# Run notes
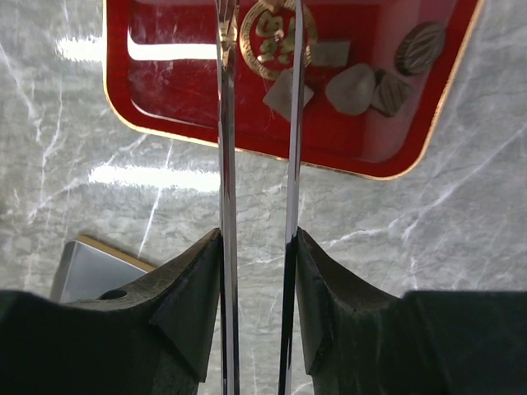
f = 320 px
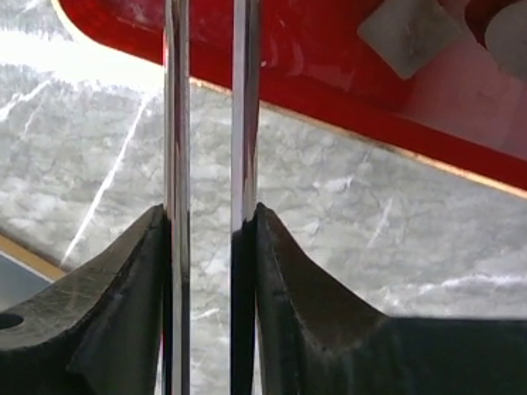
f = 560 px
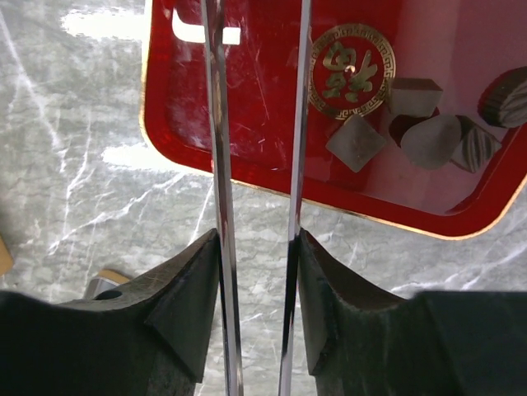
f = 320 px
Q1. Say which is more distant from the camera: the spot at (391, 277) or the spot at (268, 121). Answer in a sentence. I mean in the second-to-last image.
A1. It would be the spot at (391, 277).

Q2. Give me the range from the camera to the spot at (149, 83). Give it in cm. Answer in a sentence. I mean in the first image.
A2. Its depth is about 25.1 cm.

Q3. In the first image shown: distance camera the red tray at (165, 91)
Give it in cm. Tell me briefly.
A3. 25.2 cm from the camera.

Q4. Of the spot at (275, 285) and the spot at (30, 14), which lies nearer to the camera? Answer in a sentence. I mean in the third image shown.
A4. I'd say the spot at (30, 14).

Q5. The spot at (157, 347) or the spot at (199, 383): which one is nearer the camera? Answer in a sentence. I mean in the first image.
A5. It looks like the spot at (157, 347) is nearer.

